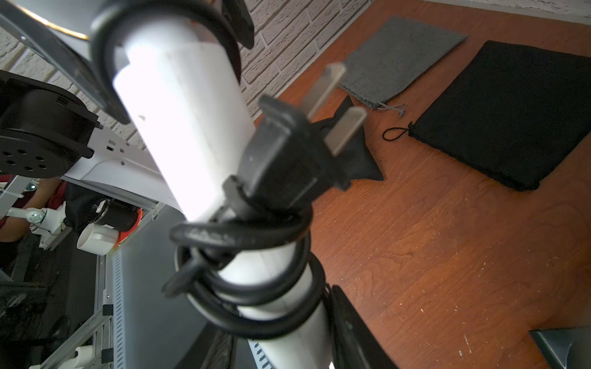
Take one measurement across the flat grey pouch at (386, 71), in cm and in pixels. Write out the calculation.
Actual size: about 24.4 cm
Edges: (361, 102), (426, 23)
Apparent size = sqrt((426 - 361)^2 + (102 - 23)^2) = 102 px
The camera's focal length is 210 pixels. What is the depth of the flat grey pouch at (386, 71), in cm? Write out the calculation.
Depth = focal length * actual size / apparent size = 210 * 24.4 / 102 = 50.2 cm
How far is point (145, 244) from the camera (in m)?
0.655
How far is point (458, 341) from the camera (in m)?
0.287
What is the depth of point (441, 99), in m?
0.403
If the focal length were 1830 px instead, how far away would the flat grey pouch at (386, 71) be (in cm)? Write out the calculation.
Depth = focal length * actual size / apparent size = 1830 * 24.4 / 102 = 437.8 cm
